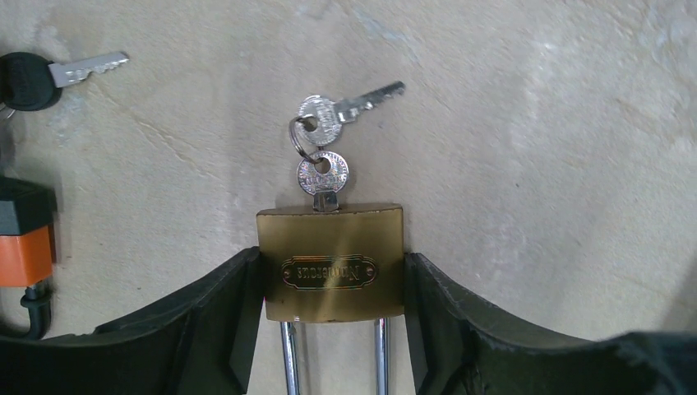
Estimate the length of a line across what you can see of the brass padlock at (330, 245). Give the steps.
True span ≈ 6.7 cm
Edge pixels: (327, 151), (333, 321)
Span in pixels = √((333 − 327)² + (321 − 151)²) = 170 px
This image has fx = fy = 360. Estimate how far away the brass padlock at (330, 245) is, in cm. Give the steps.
Depth = focal length × true span / span in pixels = 360 × 6.7 / 170 = 14.2 cm
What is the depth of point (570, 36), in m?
0.131
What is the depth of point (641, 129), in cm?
13.7
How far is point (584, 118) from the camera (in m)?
0.137
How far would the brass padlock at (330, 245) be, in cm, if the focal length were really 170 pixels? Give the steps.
Depth = focal length × true span / span in pixels = 170 × 6.7 / 170 = 6.7 cm
